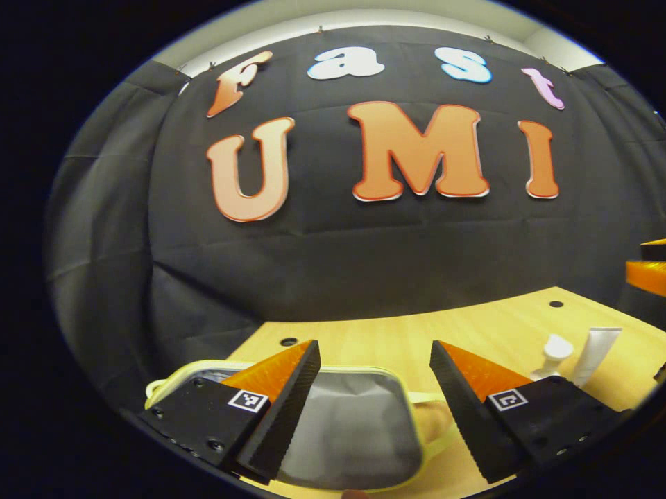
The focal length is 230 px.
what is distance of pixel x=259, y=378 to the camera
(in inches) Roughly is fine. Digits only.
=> 4
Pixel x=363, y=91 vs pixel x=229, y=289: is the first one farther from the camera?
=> No
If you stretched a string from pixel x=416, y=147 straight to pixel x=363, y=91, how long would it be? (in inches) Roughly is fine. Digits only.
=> 10
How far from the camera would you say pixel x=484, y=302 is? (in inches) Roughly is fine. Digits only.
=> 24
